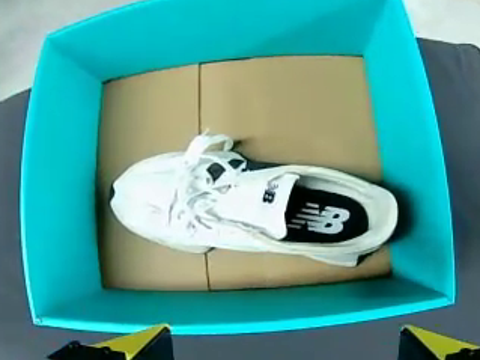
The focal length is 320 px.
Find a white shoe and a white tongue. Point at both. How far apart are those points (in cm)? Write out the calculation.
White shoe: at (197, 199), depth ~ 26.9 cm
White tongue: at (258, 199), depth ~ 24.5 cm
Offset across the image ~ 5.5 cm
Depth offset = 26.9 - 24.5 = 2.4 cm
Straight-line distance = sqrt(offset across the image**2 + depth offset**2) = sqrt(5.5**2 + 2.4**2) = 6.0 cm
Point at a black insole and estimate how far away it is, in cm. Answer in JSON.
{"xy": [321, 217], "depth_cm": 31.2}
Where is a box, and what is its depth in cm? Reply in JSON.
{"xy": [268, 18], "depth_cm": 28.3}
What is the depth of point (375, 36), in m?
0.310
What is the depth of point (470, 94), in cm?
37.3
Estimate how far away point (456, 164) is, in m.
0.367
